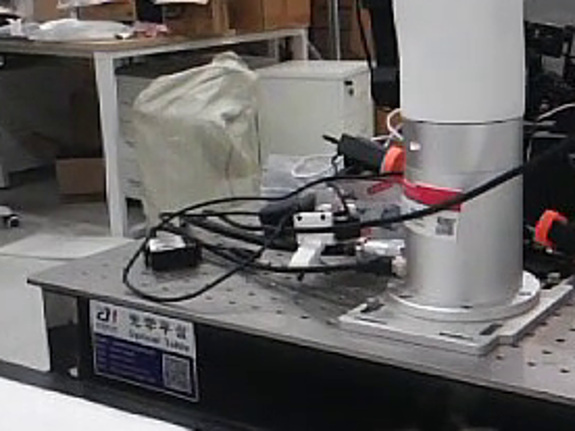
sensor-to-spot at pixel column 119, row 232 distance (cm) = 396.2
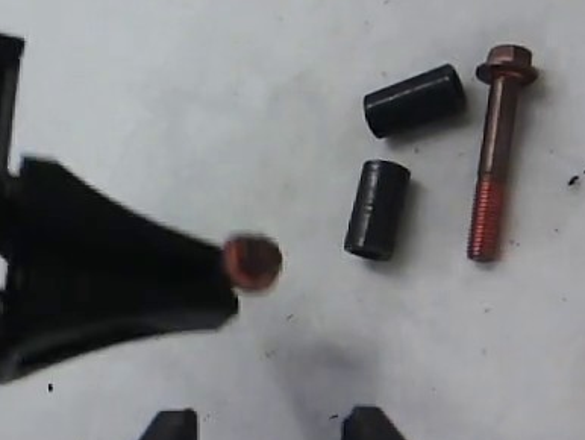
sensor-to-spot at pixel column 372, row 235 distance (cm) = 25.5
